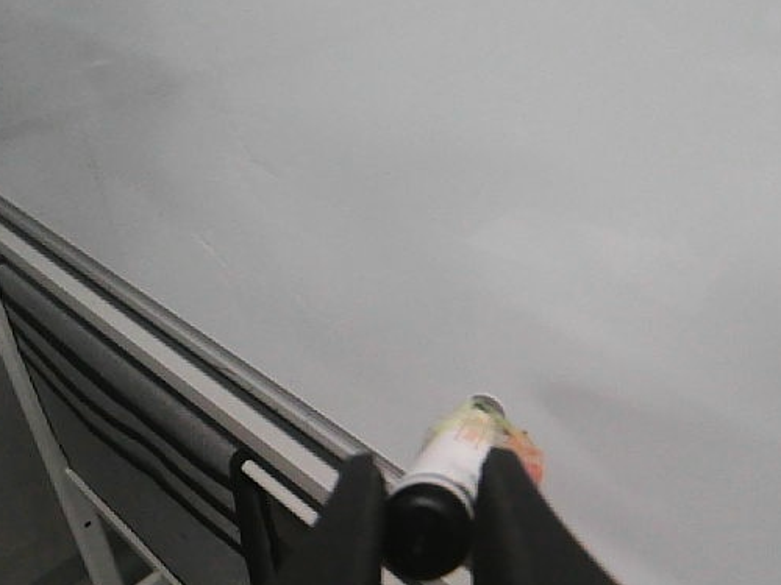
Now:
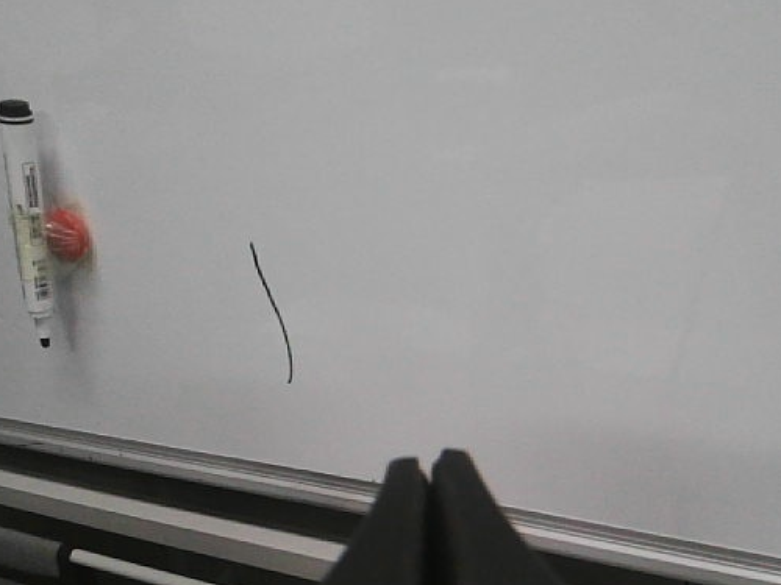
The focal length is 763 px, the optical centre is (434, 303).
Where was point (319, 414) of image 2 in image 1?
hidden
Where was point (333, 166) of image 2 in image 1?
[640, 256]
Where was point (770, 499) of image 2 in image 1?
out of view
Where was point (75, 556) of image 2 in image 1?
[247, 467]
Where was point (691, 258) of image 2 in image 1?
out of view
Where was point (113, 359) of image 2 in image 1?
[315, 335]
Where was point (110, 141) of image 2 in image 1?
[358, 120]
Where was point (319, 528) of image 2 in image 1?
hidden
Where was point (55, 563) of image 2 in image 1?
[228, 466]
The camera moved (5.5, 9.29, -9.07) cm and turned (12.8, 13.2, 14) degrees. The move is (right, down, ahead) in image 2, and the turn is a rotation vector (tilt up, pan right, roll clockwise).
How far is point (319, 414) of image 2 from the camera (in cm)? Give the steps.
Same point in image 1: hidden, so can't triangulate
Estimated depth ≈ 39.9 cm
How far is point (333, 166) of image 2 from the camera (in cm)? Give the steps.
Same point in image 1: (640, 256)
Lens distortion: small
Without the rotation = (640, 256) rotated by (-12.8, -13.2, -14) degrees = (465, 399)
Shift in y = 399 - 166 = 233 px
Pixels from centre = 399 - 303 = 96 px
Depth = (focal length · move down - pixels from centre · move ahead) / shift = (763 · 9.29 - 96 · (-9.07)) / 233 = (7088.27 - (-870.72)) / 233 = 7958.99 / 233 = 34.2 cm
